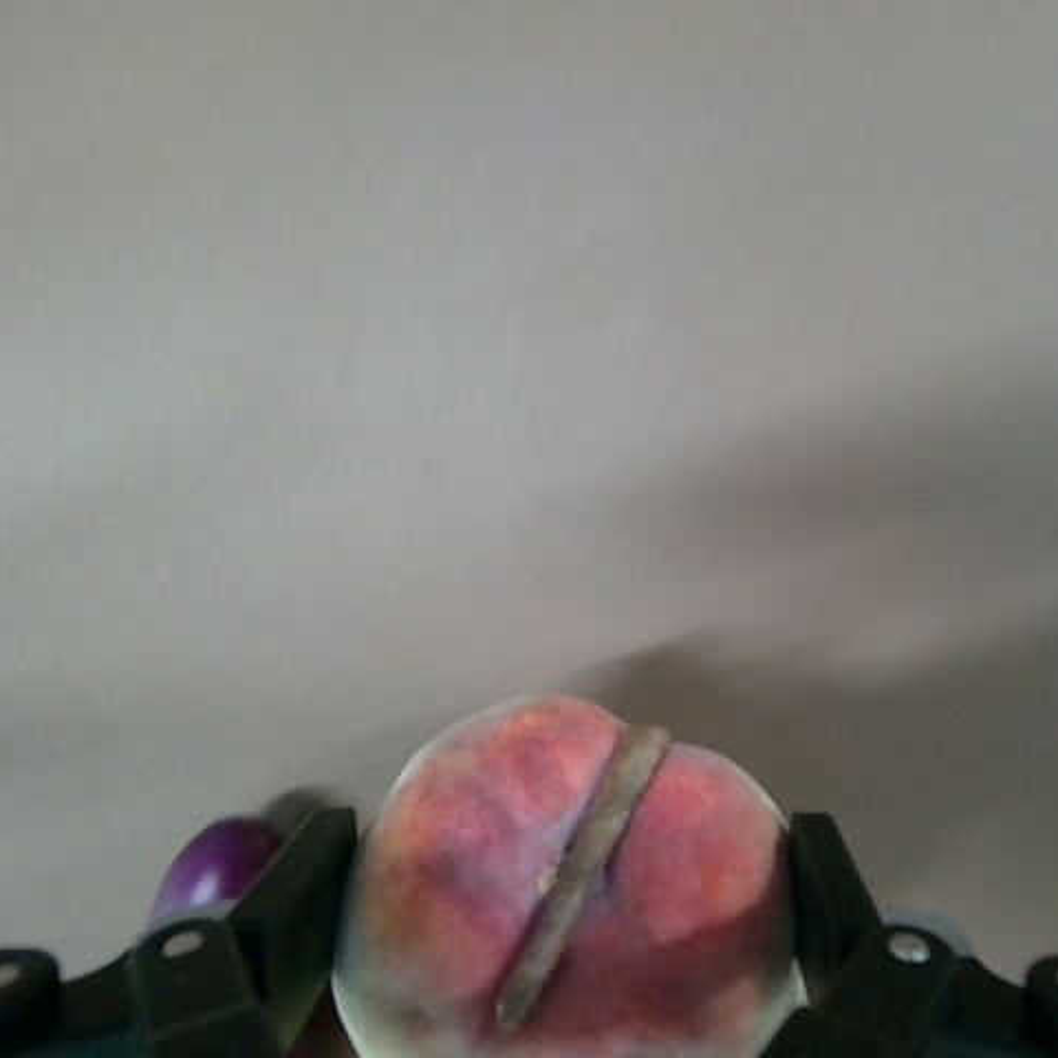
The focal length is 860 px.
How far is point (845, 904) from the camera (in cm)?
12.0
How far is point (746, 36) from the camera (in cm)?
19.3
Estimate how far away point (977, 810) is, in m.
0.207
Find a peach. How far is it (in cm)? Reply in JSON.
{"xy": [677, 968], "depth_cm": 11.7}
